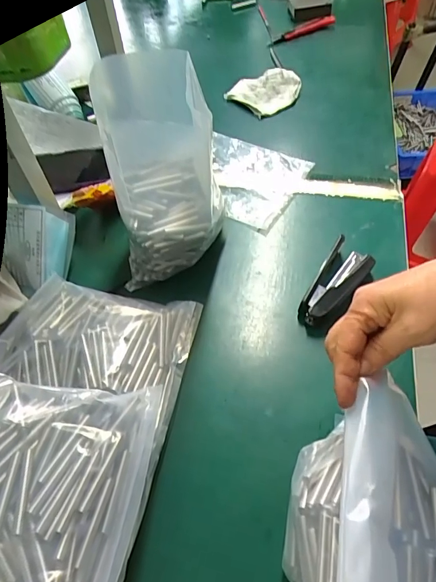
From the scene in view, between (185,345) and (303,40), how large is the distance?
0.747 m

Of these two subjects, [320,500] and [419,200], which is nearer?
[320,500]

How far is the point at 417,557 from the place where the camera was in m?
0.259

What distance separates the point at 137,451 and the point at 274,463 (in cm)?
13.0

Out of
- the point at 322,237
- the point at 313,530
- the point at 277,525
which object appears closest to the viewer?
the point at 313,530

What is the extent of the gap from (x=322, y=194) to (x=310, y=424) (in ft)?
1.071

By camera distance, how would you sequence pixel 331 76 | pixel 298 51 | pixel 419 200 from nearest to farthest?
pixel 331 76 → pixel 298 51 → pixel 419 200

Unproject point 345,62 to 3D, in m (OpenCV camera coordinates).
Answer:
(0.233, -0.419, 0.734)

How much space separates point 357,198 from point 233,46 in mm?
542

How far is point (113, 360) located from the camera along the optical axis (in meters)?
0.381

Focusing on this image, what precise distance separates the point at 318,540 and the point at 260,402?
0.497 ft

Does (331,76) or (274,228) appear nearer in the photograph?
(274,228)

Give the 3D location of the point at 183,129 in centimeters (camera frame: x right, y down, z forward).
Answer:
(-3.8, -18.1, 44.9)

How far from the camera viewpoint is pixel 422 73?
1697mm

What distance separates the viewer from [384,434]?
0.273 metres

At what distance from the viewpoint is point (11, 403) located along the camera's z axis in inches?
13.18

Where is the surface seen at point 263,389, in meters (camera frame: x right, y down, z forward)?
(0.048, 0.103, 0.421)

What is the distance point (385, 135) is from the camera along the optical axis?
0.651 m

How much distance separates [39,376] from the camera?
0.379 metres

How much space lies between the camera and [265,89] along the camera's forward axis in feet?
2.371

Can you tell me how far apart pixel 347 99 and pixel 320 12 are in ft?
0.990

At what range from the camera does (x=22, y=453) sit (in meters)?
0.303
